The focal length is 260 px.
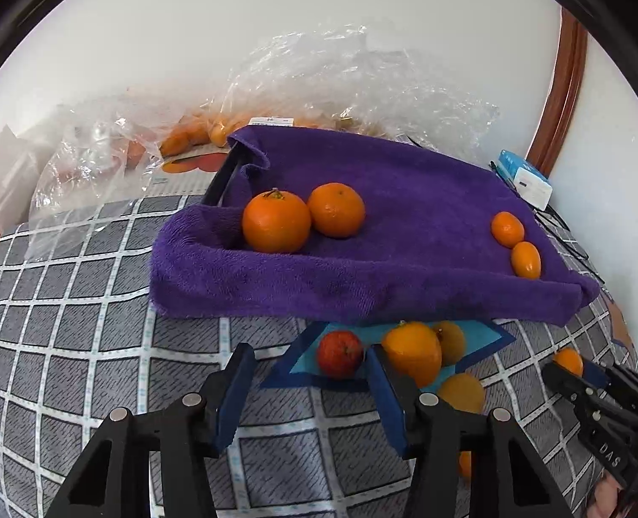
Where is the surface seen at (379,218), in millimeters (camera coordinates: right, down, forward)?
(50, -34, 211)

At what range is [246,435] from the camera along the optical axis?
0.091 m

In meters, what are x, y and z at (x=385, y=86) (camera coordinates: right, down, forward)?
(0.102, -0.264, 0.323)

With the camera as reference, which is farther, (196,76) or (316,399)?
(196,76)

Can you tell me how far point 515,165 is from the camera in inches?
14.49

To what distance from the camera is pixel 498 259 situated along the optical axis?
0.676 ft

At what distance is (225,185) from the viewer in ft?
0.606

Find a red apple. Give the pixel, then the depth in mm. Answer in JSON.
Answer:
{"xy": [340, 354], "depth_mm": 111}

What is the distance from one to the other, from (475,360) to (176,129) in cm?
38.4

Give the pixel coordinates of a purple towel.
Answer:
(399, 264)

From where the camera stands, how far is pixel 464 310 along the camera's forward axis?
5.78 inches

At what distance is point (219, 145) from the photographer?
0.299 metres

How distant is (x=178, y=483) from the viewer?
0.117 ft

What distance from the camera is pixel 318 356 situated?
0.115 m

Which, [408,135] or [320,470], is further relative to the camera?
[408,135]

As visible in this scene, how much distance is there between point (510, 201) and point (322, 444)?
32.7 centimetres

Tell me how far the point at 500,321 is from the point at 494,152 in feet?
1.655

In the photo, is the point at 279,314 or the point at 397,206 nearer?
the point at 279,314

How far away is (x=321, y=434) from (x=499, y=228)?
0.249 m
